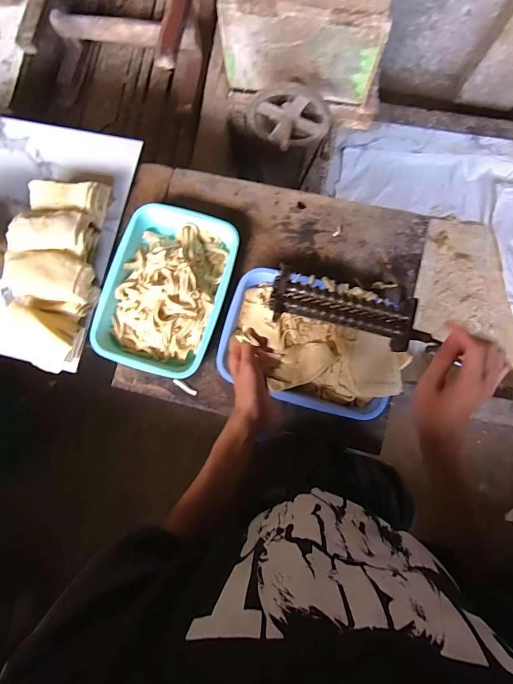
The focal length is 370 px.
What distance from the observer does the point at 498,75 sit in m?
1.467

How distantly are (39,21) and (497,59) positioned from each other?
5.211 ft

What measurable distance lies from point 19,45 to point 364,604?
1.464m

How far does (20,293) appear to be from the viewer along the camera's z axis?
0.701 meters

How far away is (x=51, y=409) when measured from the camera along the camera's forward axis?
169.6cm

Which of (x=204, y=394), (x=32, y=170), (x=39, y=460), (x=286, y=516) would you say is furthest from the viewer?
(x=39, y=460)

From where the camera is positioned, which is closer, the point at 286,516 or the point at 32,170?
the point at 286,516

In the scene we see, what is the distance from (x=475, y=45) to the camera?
149.6 cm

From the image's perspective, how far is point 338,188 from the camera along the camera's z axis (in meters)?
1.622

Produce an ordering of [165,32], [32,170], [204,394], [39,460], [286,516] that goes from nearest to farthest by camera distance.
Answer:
[286,516], [204,394], [32,170], [165,32], [39,460]

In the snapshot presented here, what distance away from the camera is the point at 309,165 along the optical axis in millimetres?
1093

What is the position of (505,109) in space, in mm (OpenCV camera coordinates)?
(1096, -1022, 1608)

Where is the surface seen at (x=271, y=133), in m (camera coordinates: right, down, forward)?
(0.040, -0.558, 0.977)

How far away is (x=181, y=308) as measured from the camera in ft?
2.213

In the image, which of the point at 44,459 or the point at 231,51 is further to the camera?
the point at 44,459

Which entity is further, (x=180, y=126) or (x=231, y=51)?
(x=180, y=126)

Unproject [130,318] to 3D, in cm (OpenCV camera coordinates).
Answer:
(-24.5, -4.5, 70.8)

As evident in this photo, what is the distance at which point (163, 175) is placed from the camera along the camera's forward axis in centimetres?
77.3

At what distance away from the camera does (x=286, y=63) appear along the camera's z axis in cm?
86.2

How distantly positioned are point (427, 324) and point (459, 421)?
1.188 meters

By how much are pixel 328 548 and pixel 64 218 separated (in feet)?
2.232

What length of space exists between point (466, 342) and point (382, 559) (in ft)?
0.785

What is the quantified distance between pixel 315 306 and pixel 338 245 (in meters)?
0.309
